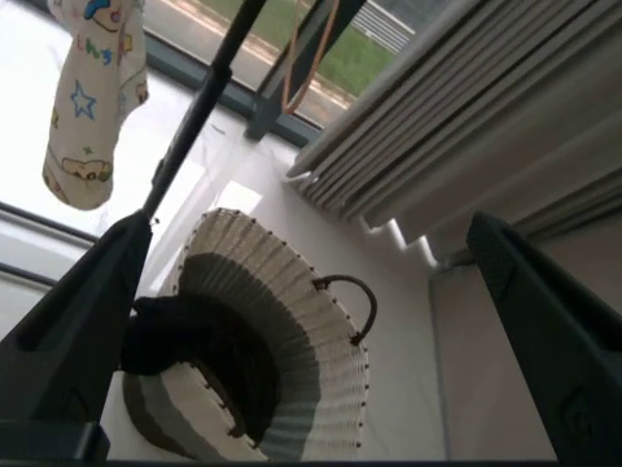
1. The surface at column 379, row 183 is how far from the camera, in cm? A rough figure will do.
Around 141 centimeters
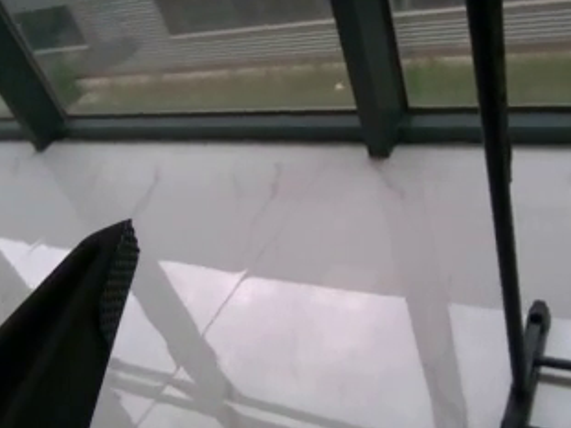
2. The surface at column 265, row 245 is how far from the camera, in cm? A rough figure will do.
Around 119 centimeters
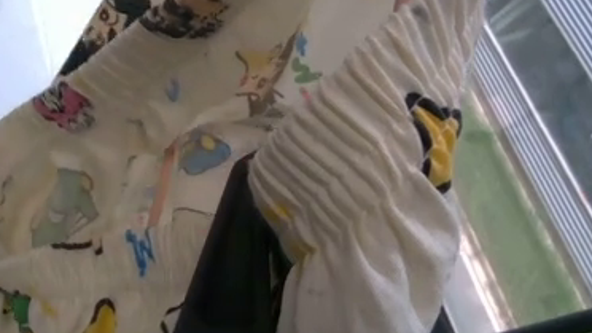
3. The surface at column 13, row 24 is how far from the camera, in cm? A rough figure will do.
Around 119 centimeters
